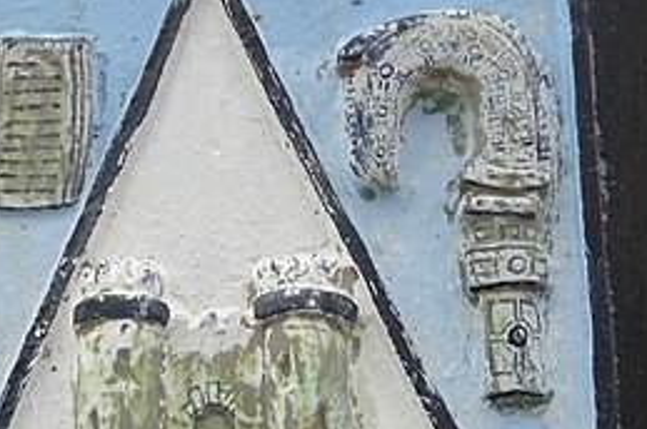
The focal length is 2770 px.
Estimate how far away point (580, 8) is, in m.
0.95
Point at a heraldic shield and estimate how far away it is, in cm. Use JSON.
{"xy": [228, 390], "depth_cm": 92.2}
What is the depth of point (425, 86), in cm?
94.2
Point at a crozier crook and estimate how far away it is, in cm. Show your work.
Location: (488, 170)
Edges: (418, 16), (543, 400)
Span in the image = √((543 - 418)² + (400 - 16)²) = 404 px
Physical span ≈ 13.7 cm
Distance from the camera = focal length × physical span / span in the image = 2770 × 13.7 / 404 = 93.9 cm
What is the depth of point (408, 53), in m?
0.94
